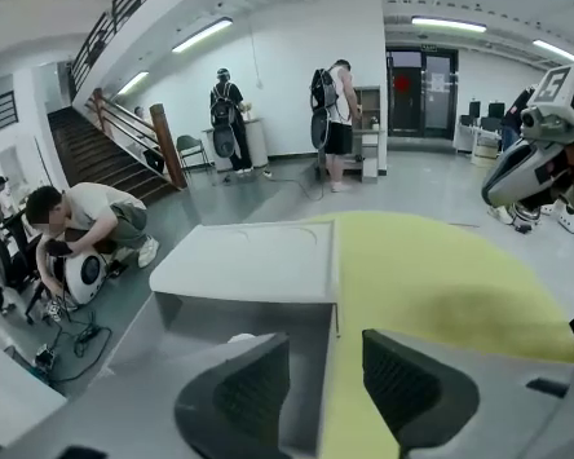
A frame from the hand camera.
pixel (490,226) depth (from camera) (m): 1.39
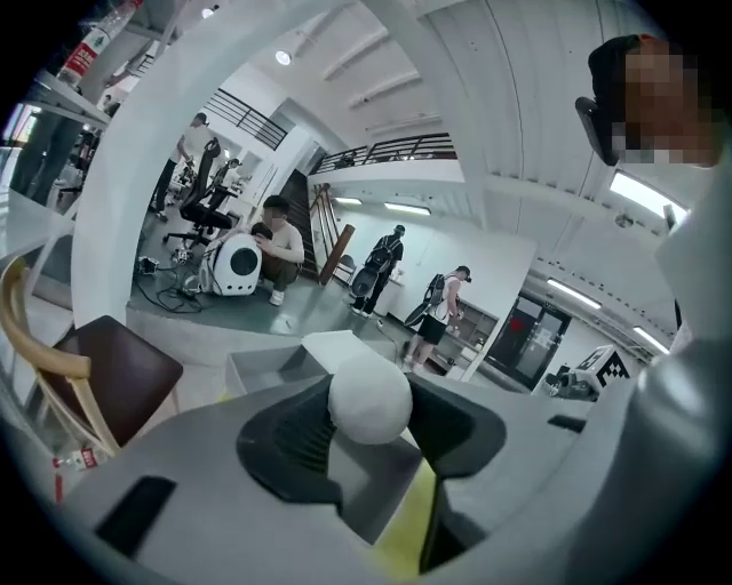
pixel (221,225) depth (from camera) (m): 1.39
